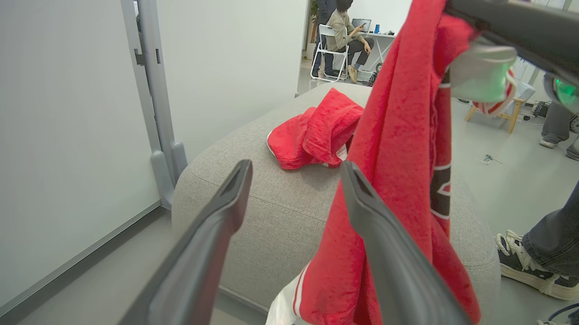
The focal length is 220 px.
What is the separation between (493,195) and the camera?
988mm

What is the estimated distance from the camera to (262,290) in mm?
360

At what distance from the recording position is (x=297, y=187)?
0.340 meters

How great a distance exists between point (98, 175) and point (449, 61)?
630 mm

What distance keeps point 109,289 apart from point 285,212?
0.497m

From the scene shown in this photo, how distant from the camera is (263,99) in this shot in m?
1.055

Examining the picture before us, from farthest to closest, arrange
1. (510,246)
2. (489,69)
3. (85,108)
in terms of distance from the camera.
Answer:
(510,246)
(85,108)
(489,69)

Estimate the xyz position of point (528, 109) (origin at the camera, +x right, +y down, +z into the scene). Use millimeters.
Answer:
(2328, -440, 2036)

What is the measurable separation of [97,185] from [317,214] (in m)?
0.497

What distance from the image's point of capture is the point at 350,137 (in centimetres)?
32.9

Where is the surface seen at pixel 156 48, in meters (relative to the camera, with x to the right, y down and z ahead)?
(-0.324, -0.259, 0.522)

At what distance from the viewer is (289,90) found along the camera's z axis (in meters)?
1.307

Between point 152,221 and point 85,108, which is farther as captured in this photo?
point 152,221

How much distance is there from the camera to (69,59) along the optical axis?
373 mm

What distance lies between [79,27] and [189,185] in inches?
13.87

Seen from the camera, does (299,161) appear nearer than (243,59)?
Yes

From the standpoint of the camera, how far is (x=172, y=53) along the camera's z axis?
1.845 feet

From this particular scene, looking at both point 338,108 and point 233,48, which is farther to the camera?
point 233,48

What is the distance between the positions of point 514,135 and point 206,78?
227.0 cm

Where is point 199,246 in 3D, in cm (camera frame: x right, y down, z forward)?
(-2.6, 2.6, 6.3)

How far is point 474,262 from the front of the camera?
0.265 metres

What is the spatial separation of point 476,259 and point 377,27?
3.467m

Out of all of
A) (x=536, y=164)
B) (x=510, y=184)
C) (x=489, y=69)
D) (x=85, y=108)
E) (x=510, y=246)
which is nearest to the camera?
(x=489, y=69)
